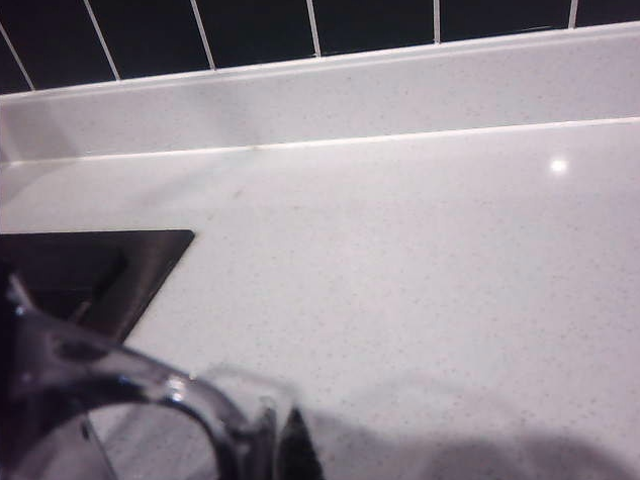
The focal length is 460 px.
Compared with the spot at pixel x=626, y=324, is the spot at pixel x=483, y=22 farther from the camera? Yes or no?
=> yes
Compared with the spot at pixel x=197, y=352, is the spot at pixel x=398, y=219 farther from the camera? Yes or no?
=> yes
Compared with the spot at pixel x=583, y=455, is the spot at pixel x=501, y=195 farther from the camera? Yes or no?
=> yes
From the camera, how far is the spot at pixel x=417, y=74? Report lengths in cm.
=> 29.2 cm
